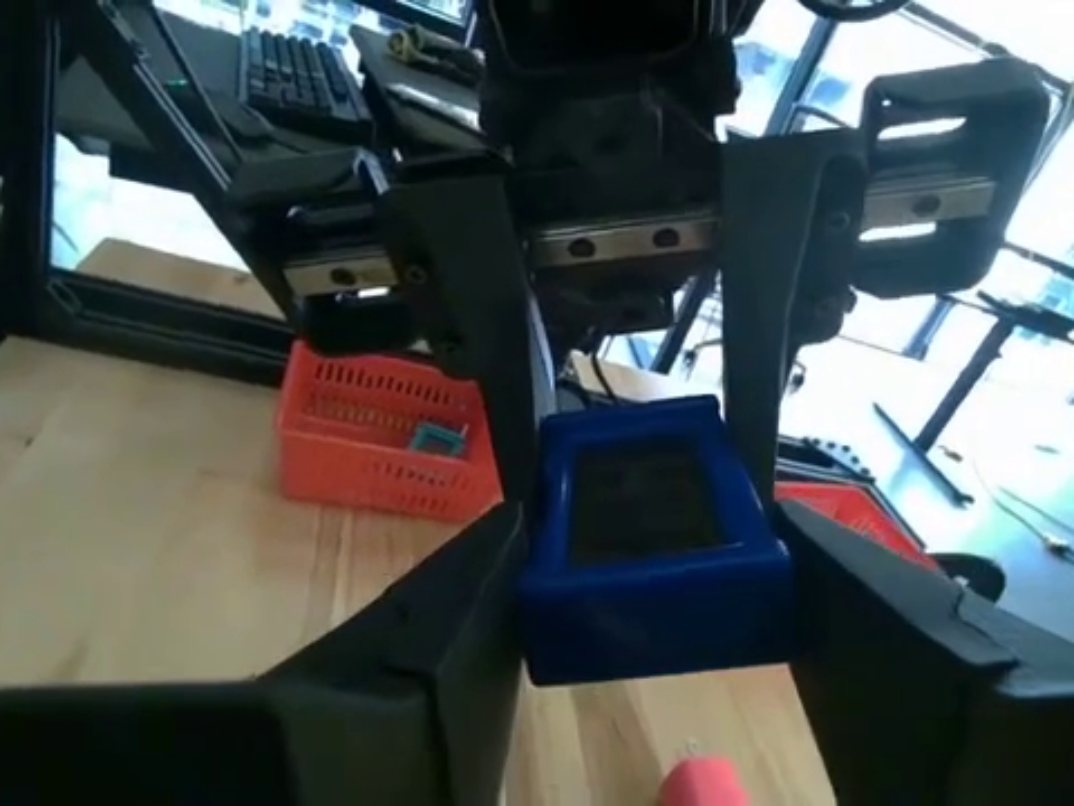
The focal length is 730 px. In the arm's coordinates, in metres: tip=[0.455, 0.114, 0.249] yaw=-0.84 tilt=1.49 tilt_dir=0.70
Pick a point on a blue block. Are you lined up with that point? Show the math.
Blue block: pixel (634, 607)
Going straight down, the gripper lands at: (662, 525)
Gap right in the picture ~ -0.006 m
Gap up in the picture ~ -0.020 m
Picture right, in the arm's axes = (cos(yaw), sin(yaw)) = (cos(-0.84), sin(-0.84)) = (0.667, -0.745)
Picture up, in the arm's axes = (-sin(yaw), cos(yaw)) = (0.745, 0.667)
Move = gap right * picture right + gap up * picture up = -0.006 * (0.667, -0.745) + (-0.020) * (0.745, 0.667) = (-0.019, -0.009) m
Goal = tip + move = (0.455, 0.114) + (-0.019, -0.009) = (0.436, 0.105) m
Length of the move = sqrt((-0.019)**2 + (-0.009)**2) = 0.021 m
Lined up (within 0.02 m)? 0.021 >= 0.02, so no
